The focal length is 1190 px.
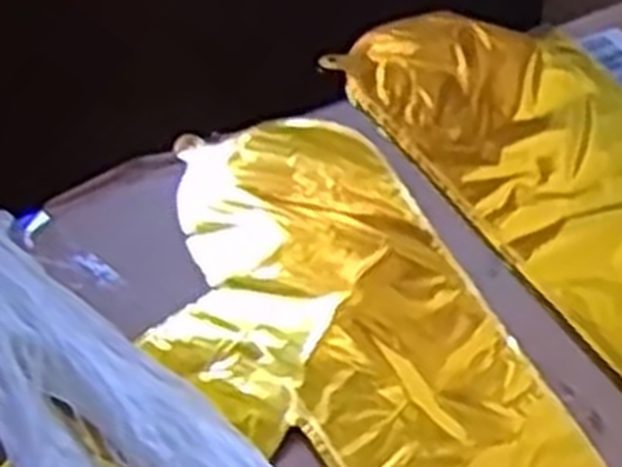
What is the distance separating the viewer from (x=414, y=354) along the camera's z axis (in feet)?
1.744

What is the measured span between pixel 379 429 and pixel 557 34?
0.335 meters

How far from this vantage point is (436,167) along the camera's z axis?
641 millimetres

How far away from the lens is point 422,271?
1.894 feet

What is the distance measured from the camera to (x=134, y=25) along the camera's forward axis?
3.426 feet

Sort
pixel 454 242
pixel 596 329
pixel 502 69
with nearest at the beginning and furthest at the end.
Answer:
pixel 596 329 < pixel 454 242 < pixel 502 69

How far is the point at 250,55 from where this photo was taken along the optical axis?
1.110 meters

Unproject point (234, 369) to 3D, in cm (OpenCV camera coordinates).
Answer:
(-3.4, 6.1, 54.0)

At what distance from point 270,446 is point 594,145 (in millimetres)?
259

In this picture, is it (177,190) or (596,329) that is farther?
(177,190)

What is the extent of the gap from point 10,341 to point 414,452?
185mm

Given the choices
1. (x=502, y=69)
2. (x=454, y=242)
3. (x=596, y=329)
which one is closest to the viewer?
(x=596, y=329)

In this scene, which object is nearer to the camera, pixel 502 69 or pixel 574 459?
pixel 574 459

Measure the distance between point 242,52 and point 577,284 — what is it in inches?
23.76

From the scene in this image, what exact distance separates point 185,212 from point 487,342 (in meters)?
0.184

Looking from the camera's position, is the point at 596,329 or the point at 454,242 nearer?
the point at 596,329

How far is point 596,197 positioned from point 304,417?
0.208m

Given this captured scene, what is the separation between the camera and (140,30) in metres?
1.054

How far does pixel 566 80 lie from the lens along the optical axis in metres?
0.692

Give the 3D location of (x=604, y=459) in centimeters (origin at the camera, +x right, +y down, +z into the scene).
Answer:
(12.2, 9.4, 48.0)

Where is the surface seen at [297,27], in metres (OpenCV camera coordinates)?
(-0.010, -0.185, 1.112)

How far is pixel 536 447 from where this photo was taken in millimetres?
487

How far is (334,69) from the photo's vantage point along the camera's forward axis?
0.708m
